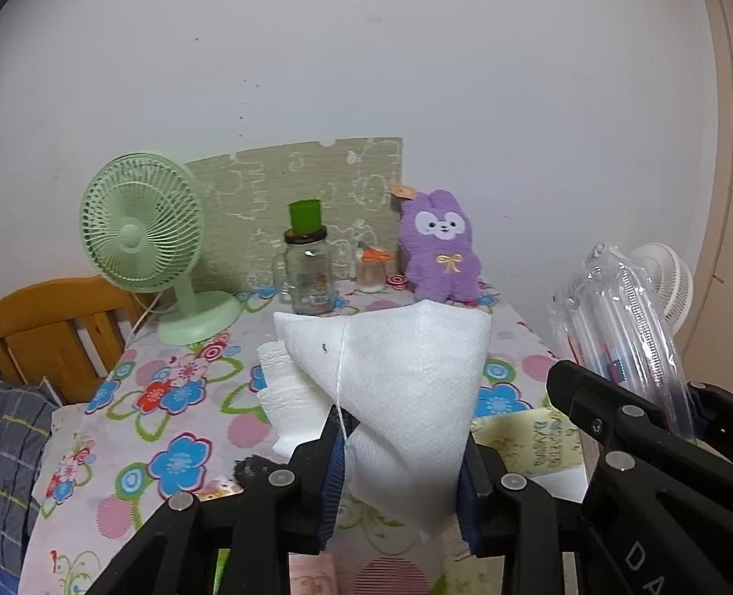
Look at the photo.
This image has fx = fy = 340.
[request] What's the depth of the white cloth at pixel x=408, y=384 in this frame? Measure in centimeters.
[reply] 8.1 centimeters.
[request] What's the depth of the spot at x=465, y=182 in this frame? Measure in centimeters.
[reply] 64.1 centimeters.
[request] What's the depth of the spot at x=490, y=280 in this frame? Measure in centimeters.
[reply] 74.6 centimeters.
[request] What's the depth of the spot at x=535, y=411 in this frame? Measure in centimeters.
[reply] 21.7 centimeters.
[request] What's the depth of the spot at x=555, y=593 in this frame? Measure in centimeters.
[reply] 3.3 centimeters.
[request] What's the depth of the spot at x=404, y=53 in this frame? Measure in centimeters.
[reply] 51.5 centimeters.
